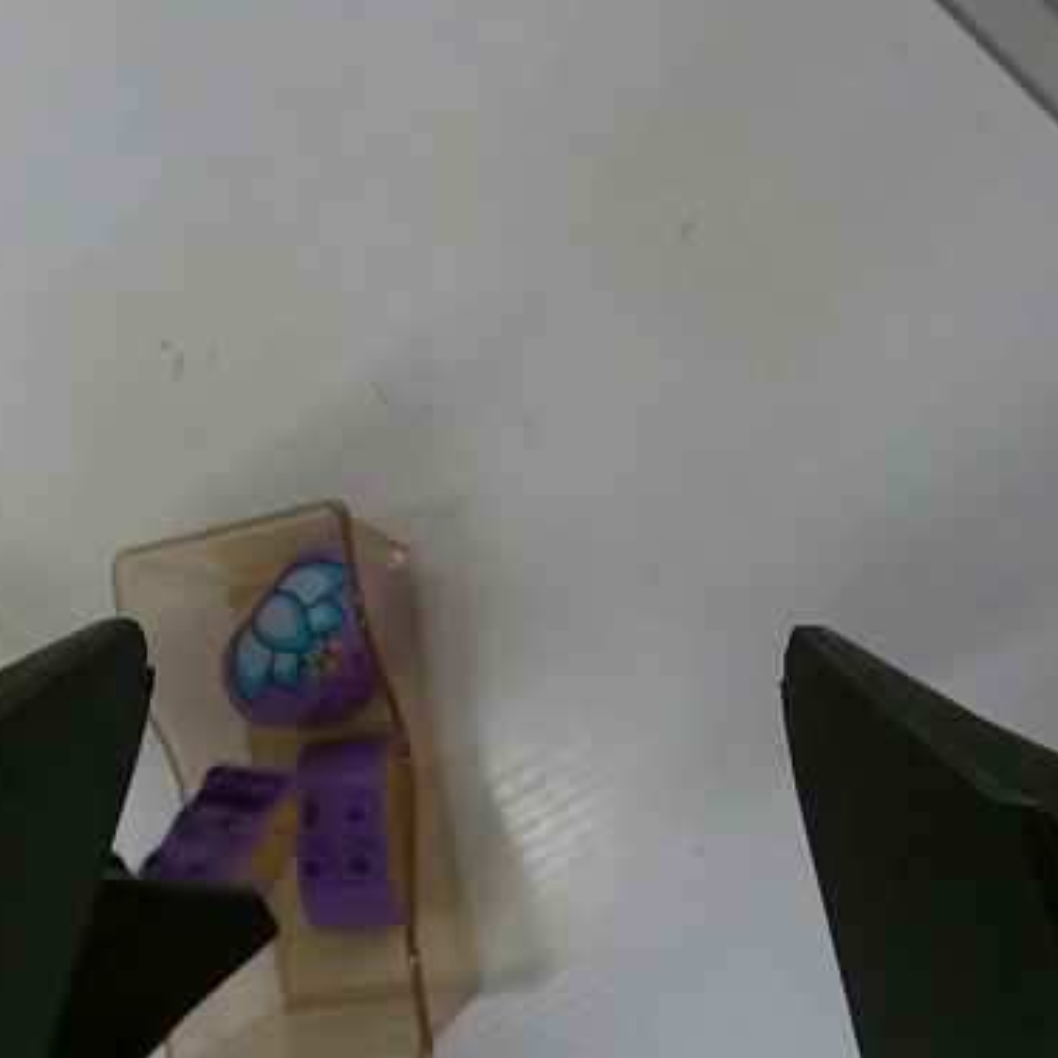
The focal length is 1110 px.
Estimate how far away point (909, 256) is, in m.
0.362
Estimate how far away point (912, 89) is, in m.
0.371
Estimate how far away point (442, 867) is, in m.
0.368
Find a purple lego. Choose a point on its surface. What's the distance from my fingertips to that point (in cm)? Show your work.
Where the fingertips would meet: at (459, 652), depth ≈ 14.9 cm
Purple lego: at (343, 773), depth ≈ 35.7 cm
Forward = object depth - fingertip depth = 35.7 - 14.9 = 20.8 cm
Right of the fingertips ≈ -4.5 cm
Down from the fingertips ≈ 6.6 cm
Total distance = √(forward² + right² + down²) = √(20.8² + (-4.5)² + 6.6²) = 22.3 cm
